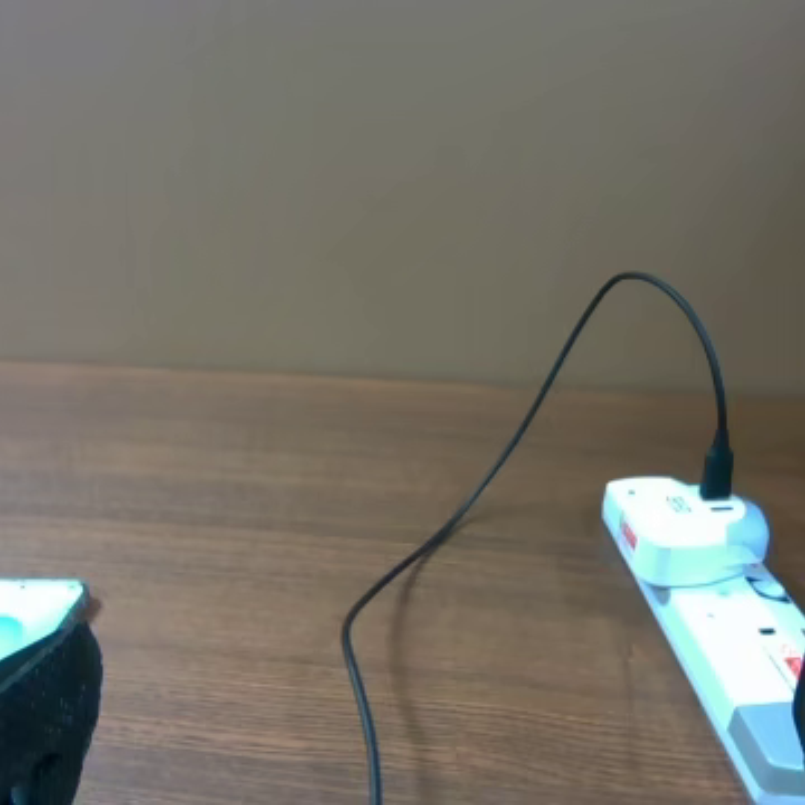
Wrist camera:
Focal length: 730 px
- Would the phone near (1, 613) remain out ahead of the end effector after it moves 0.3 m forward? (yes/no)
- no
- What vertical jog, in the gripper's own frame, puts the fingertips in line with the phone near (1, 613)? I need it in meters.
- down 0.171 m
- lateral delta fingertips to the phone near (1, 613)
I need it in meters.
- left 0.222 m
